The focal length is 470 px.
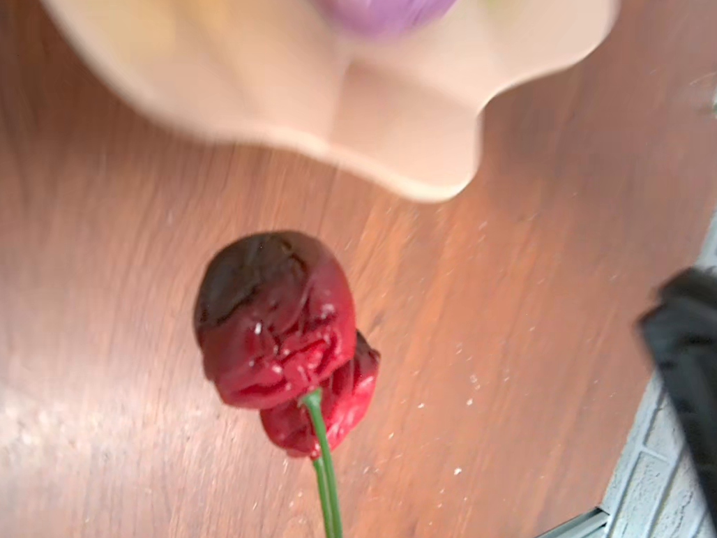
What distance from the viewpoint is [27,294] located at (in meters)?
0.14

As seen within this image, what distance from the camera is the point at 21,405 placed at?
147 mm

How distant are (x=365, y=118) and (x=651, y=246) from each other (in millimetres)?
492

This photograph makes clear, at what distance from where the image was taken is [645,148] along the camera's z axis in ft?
1.46

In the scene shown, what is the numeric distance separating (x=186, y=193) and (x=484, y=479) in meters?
0.34

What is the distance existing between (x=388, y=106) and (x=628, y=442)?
75.0 centimetres

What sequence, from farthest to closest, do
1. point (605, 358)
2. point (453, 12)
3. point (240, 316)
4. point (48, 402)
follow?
point (605, 358), point (453, 12), point (48, 402), point (240, 316)

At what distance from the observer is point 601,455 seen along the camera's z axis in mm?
613

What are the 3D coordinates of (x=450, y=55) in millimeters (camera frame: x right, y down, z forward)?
(31, -66, 169)

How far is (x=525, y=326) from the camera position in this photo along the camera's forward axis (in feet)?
1.24

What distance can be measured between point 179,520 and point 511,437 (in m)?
0.31

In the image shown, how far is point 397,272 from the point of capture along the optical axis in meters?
0.26

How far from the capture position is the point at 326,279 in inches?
4.13

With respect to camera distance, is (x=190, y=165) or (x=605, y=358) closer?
(x=190, y=165)

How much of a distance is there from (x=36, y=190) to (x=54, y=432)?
77 mm

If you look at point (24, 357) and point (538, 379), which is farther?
point (538, 379)

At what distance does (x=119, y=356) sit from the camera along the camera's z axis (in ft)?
0.54

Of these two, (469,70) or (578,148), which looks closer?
(469,70)

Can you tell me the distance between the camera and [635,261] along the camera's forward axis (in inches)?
19.92

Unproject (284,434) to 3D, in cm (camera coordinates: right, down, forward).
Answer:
(-1.7, 3.5, 10.1)

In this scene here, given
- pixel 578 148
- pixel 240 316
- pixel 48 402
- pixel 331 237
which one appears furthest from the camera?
pixel 578 148

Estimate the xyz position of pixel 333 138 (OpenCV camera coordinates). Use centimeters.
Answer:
(-0.8, -3.5, 14.3)

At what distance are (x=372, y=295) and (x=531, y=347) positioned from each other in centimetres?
20.6
